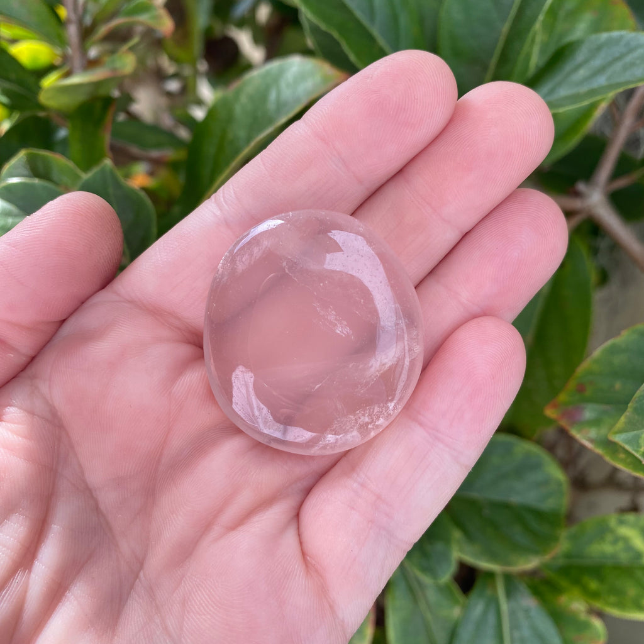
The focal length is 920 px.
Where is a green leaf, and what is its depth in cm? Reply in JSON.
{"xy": [553, 339], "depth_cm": 24.0}
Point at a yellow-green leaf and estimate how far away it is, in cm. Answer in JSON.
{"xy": [88, 82], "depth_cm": 20.1}
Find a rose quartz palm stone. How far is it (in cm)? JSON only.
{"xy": [312, 333], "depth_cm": 18.2}
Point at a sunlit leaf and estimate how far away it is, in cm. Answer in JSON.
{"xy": [510, 506], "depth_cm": 22.8}
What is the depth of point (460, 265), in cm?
20.1
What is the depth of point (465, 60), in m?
0.211
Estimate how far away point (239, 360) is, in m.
0.186
